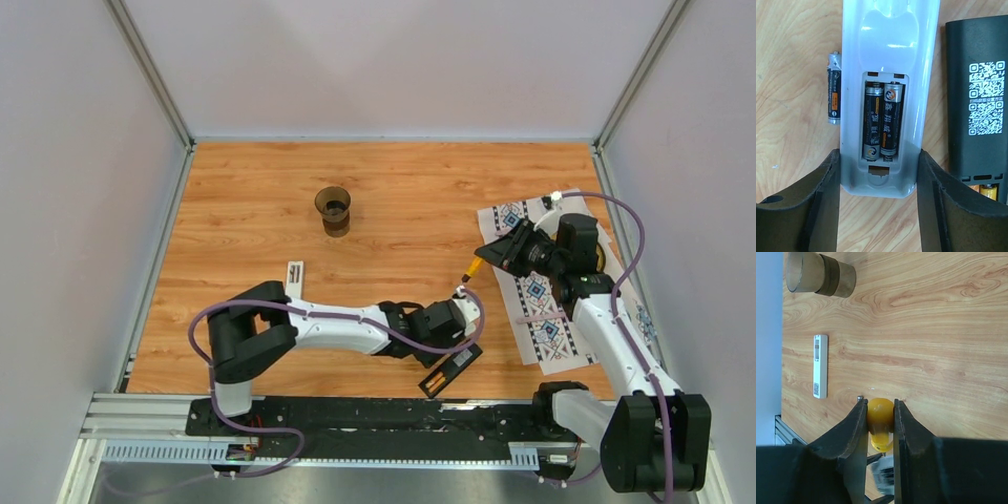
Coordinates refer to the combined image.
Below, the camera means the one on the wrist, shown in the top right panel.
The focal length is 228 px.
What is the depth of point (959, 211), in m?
0.063
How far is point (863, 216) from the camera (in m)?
0.168
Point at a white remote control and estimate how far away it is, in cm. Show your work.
Position in the image: (888, 42)
Edge pixels: (841, 94), (927, 99)
Size in the image = √((927 - 841)² + (99 - 94)²) = 86 px
True size ≈ 4.7 cm
Distance from the camera = focal length × true size / size in the image = 228 × 4.7 / 86 = 12.5 cm
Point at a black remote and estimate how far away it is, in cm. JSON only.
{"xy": [984, 89], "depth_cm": 12.3}
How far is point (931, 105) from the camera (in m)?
0.142
